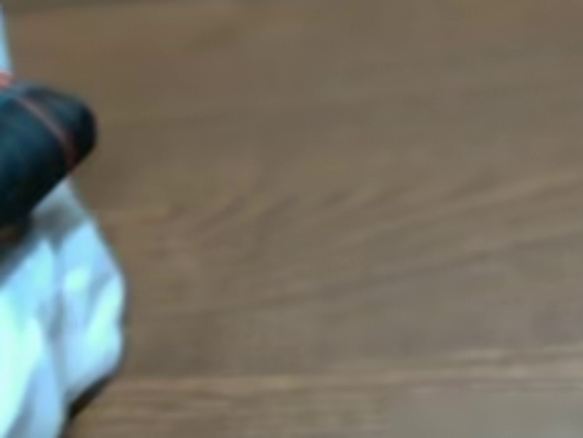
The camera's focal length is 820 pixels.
Measure the straight-line distance from the surface at column 329, row 56 to the surface at column 281, row 434. Report lengths in millimetres. No need to be exact. Roughly 303mm.
Give me the difference in range between the surface at column 283, row 291 and the surface at column 281, row 434, the first being farther. Report lengths in millimetres. No need to be exact. Roughly 61mm.
Distance from camera to the surface at column 141, row 171 minus distance to the surface at column 524, row 384: what is it? Report lengths in millimetres. No need to be exact. Roughly 138mm.
